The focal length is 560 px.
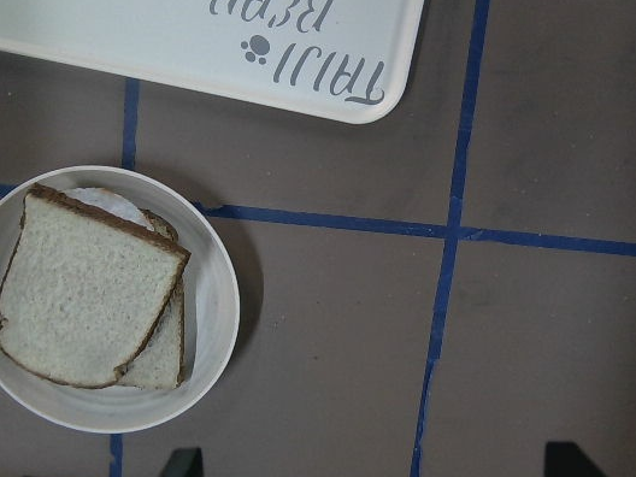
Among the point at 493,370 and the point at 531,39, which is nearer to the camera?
the point at 531,39

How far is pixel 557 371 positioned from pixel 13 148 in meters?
0.446

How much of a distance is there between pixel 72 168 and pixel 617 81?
15.40 inches

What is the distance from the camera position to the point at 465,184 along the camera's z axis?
416 millimetres

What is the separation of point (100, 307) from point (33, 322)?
5.0cm

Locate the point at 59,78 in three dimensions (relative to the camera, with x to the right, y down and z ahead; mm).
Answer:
(-184, -114, 406)

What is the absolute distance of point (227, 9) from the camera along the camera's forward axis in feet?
1.301

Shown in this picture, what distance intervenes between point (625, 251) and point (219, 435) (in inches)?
13.70

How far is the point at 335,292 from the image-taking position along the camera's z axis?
1.406 ft

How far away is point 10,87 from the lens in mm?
407

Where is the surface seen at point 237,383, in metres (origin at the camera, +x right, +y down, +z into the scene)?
(-0.063, 0.115, 0.441)

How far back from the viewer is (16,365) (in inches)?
16.61

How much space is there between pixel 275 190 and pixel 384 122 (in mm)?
95

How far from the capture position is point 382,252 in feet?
1.390

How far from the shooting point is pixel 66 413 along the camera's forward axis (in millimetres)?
423

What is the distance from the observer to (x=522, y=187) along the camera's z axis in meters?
0.416

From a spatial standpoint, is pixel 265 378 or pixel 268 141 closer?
pixel 268 141

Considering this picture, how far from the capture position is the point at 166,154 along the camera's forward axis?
41.5cm

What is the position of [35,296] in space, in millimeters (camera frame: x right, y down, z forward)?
(-193, 40, 386)

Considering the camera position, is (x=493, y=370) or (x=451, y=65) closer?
(x=451, y=65)
